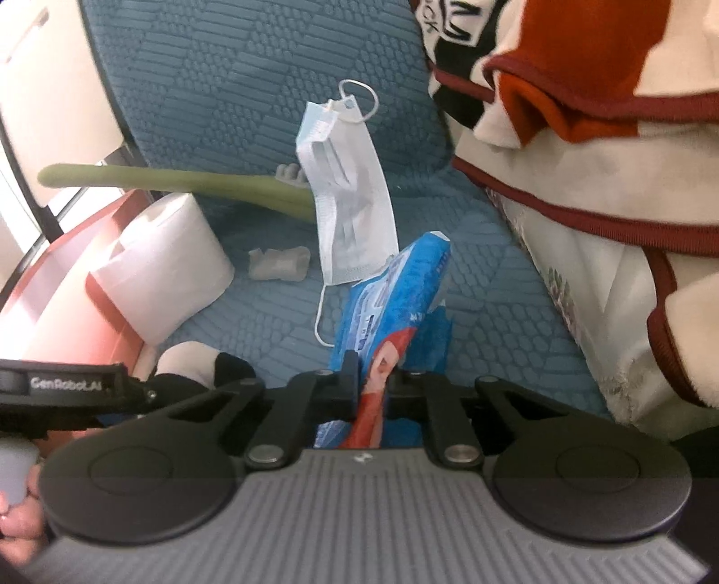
dist the spot at pixel (506, 78) to the spot at pixel (284, 410)?
a: 18 cm
b: 12 cm
c: 5 cm
d: 8 cm
Answer: a
How far does the spot at pixel (430, 535) lie from the point of view of this shot?
a: 4 cm
b: 2 cm
c: 9 cm
d: 6 cm
Answer: a
Could you figure out which of the spot at pixel (506, 78) and the spot at pixel (360, 268) is farther away?
a: the spot at pixel (506, 78)
b: the spot at pixel (360, 268)
Answer: b
Straight-line distance, the spot at pixel (360, 268) to the spot at pixel (186, 413)?
a: 23 cm
b: 234 cm
c: 108 cm
d: 50 cm
Answer: a
How far is the spot at pixel (186, 413) from where the picture was taken?
a: 4 cm
b: 7 cm
c: 13 cm
Answer: b
Along the viewing direction, how far away is the spot at pixel (165, 393)?
a: 32 cm
b: 4 cm
c: 8 cm
d: 16 cm
Answer: d
Which sits further from the lens, the spot at pixel (217, 57) or the spot at pixel (284, 410)?
a: the spot at pixel (217, 57)
b: the spot at pixel (284, 410)
Answer: a
